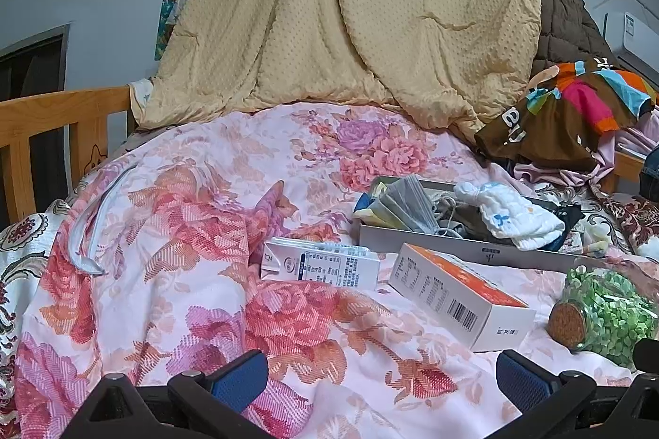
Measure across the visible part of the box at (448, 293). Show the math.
True span ≈ 14.6 cm
Edges: (396, 259), (521, 342)
Apparent span = sqrt((521 - 396)^2 + (342 - 259)^2) = 150 px
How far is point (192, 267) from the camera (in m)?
0.203
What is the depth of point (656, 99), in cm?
73.9
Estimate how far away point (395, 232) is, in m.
0.435
